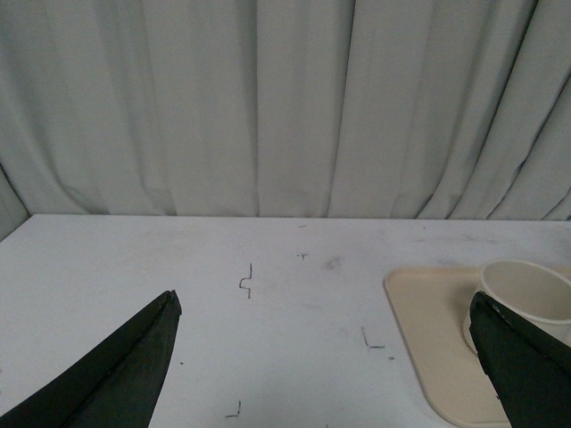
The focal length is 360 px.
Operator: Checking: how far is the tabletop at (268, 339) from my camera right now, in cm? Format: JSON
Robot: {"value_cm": 40.3}
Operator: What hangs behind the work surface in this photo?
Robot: A pale grey curtain with vertical folds hangs behind it.
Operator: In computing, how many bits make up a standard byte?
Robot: Eight bits
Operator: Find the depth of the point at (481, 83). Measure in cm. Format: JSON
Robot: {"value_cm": 47.4}
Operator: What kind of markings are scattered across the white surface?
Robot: There are small, dark angular line marks, some shaped like corners or zigzags.
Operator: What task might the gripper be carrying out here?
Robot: It seems to be picking up or placing a white cup near a tan board, though the exact step isn't clear.
